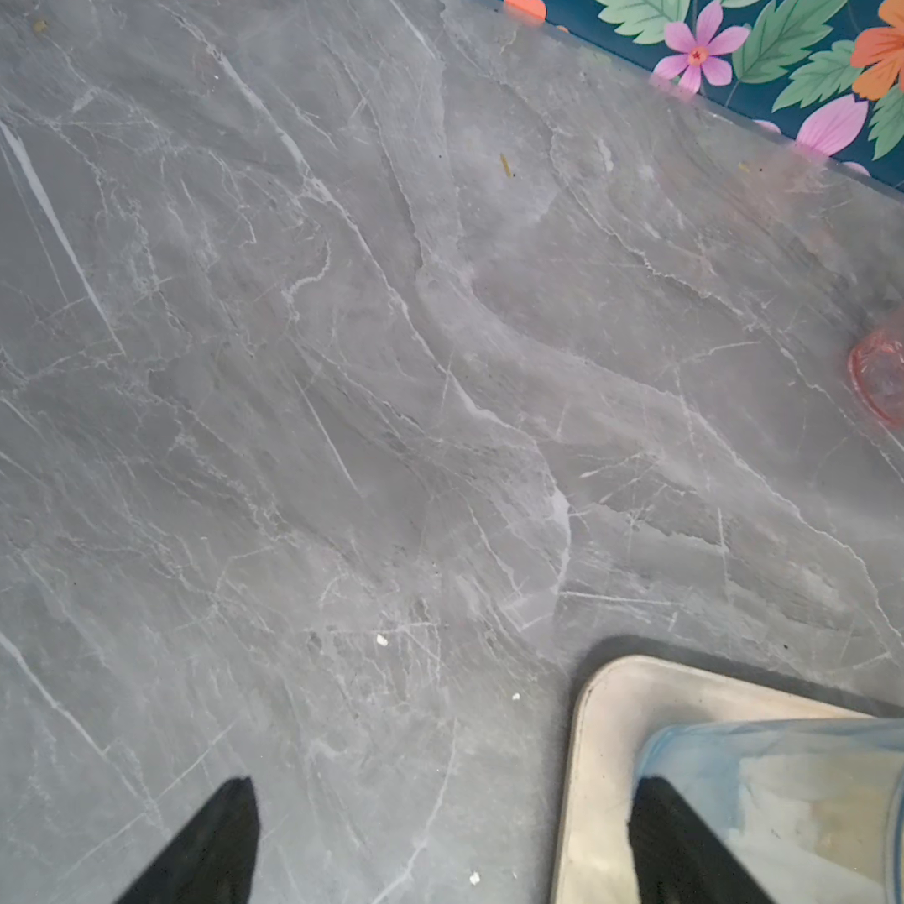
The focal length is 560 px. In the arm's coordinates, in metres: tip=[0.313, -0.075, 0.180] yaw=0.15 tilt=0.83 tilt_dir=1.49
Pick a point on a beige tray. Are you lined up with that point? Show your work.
Beige tray: at (642, 696)
Spot straight below the gripper: (351, 743)
Error right in the image ≈ 0.144 m
Error up in the image ≈ 0.018 m
Image right, in the arm's axes = (cos(yaw), sin(yaw)) = (cos(0.15), sin(0.15)) = (0.989, 0.149)
Image up, in the arm's axes = (-sin(yaw), cos(yaw)) = (-0.149, 0.989)
Move = error right · image right + error up · image up = 0.144 · (0.989, 0.149) + 0.018 · (-0.149, 0.989) = (0.140, 0.039) m
Goal = tip + move = (0.313, -0.075) + (0.140, 0.039) = (0.453, -0.036) m
Distance to move = √(0.140² + 0.039²) = 0.145 m
Lined up (within 0.02 m)? 0.145 ≥ 0.02, so no
